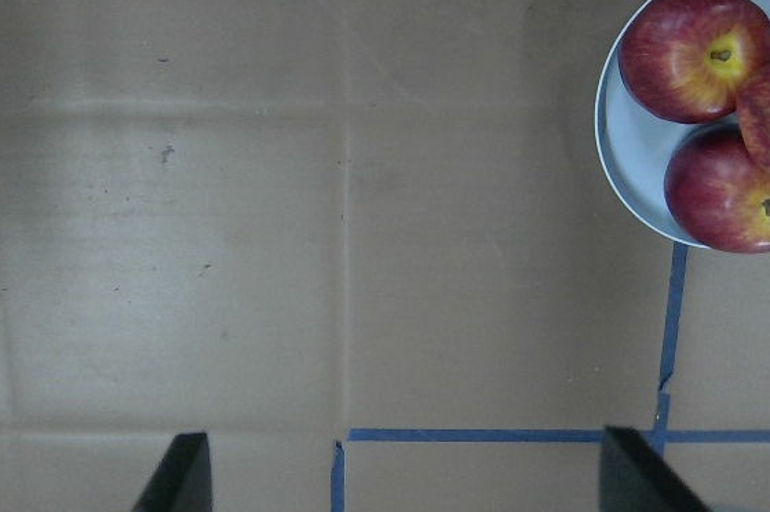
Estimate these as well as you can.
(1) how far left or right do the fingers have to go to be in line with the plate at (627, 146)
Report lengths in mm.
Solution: Just about 166mm to the right.
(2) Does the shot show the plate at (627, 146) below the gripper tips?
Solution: No.
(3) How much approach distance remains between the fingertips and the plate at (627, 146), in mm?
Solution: 266mm or so.
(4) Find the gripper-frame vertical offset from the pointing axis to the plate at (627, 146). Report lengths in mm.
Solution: Target offset 79mm up.
